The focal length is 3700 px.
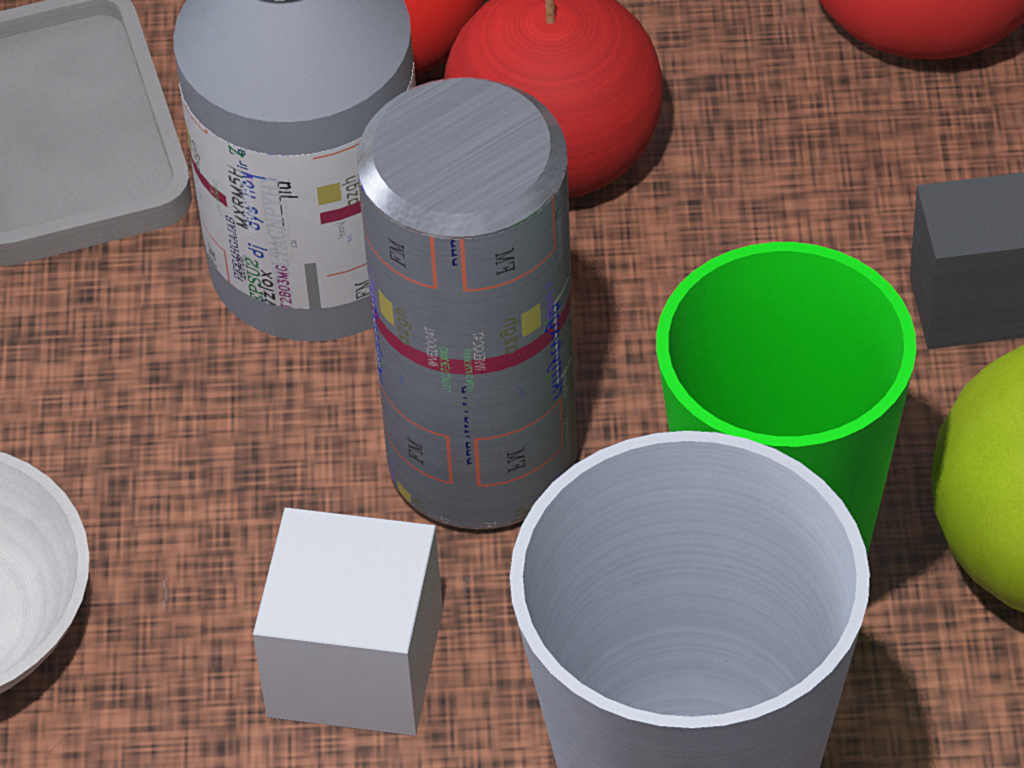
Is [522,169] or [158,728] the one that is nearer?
[522,169]

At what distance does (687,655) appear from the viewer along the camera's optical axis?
37.72 inches

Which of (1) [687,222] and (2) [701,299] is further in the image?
(1) [687,222]

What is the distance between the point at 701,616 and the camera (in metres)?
0.946

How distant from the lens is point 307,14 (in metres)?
0.980

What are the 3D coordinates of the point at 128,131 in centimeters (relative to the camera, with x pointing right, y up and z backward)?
(-11.5, 7.6, -111.0)

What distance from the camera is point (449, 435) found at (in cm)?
98.3

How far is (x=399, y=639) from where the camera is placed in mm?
951

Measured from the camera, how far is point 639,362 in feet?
3.459

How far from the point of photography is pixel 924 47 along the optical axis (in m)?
1.091

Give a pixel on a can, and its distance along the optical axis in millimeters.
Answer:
(470, 297), 935 millimeters

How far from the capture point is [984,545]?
960 millimetres

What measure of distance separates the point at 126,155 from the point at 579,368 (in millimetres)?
157

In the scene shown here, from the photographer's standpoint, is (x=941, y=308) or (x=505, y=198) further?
(x=941, y=308)

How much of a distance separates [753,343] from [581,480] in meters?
0.091

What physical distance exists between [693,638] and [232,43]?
20.0cm

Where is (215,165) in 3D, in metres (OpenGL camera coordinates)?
(-0.081, 0.060, -1.015)

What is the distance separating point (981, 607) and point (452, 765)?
150 millimetres
